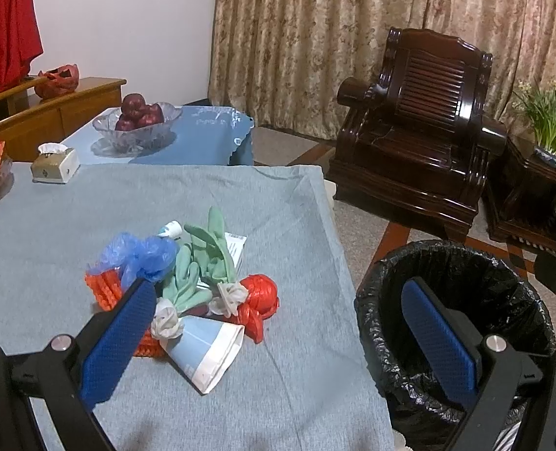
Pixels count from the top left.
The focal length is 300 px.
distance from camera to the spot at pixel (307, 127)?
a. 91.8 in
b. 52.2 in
a
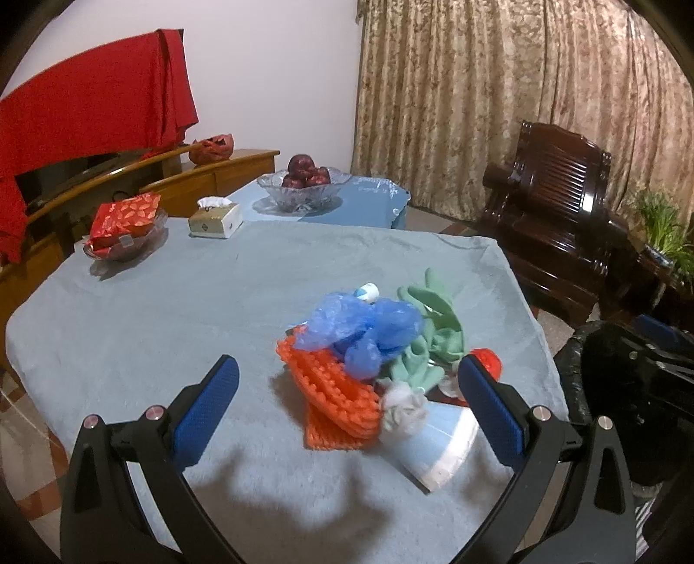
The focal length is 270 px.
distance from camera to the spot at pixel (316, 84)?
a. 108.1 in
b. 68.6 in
b
